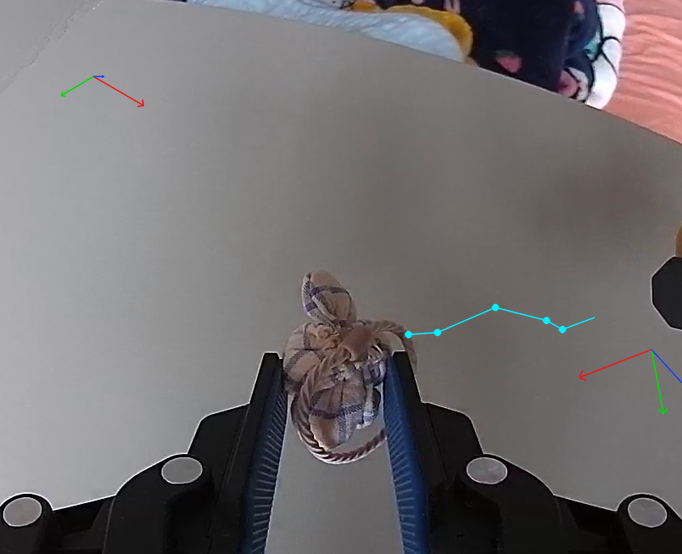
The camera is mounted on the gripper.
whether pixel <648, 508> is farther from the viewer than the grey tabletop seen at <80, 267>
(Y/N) N
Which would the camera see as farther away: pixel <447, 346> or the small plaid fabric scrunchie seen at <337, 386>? Pixel <447, 346> is further.
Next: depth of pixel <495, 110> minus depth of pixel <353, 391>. Pixel <495, 110> sits 5.5 inches further back.
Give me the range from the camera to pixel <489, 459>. Close to 3.1 inches.
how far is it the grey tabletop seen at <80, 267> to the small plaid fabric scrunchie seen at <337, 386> They're about 5.7 inches apart.
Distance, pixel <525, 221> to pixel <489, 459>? Roughly 6.1 inches.
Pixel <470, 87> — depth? It's about 10.1 inches away.
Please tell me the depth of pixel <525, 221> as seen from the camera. Maybe 8.4 inches.
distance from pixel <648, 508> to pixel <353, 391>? About 2.5 inches apart.
